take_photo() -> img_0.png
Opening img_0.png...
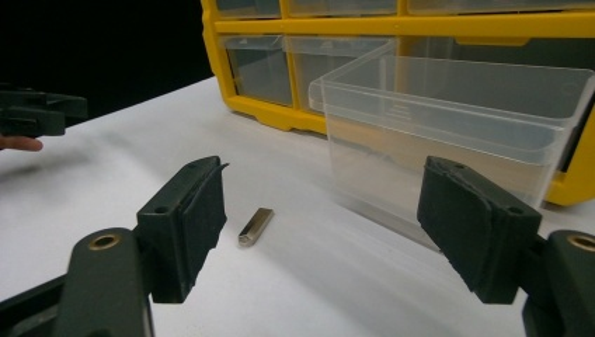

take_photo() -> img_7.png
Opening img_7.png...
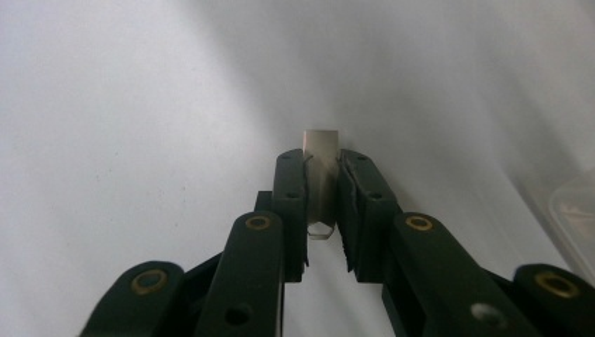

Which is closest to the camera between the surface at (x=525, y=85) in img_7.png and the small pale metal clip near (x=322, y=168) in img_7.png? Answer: the small pale metal clip near (x=322, y=168) in img_7.png
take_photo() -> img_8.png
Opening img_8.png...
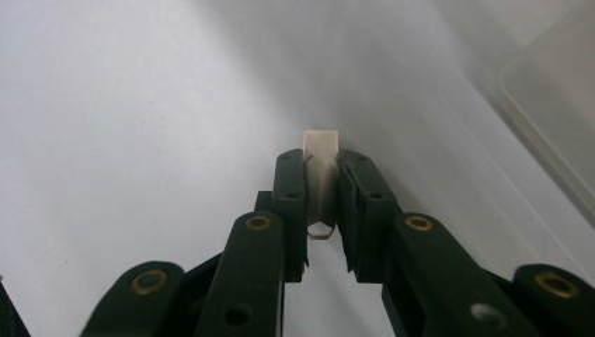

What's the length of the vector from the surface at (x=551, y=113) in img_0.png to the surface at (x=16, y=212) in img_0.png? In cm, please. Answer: 42 centimetres
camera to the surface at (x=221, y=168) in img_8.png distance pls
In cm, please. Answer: 13 centimetres
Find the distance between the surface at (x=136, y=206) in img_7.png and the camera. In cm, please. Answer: 13 centimetres
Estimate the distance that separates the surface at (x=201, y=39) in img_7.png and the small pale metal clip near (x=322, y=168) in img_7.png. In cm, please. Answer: 8 centimetres
